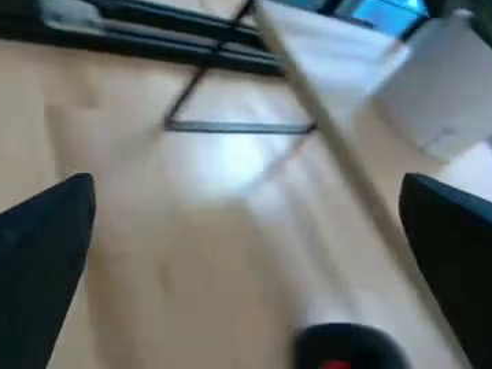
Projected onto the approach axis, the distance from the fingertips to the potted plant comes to 163mm.
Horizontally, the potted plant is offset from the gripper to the right.
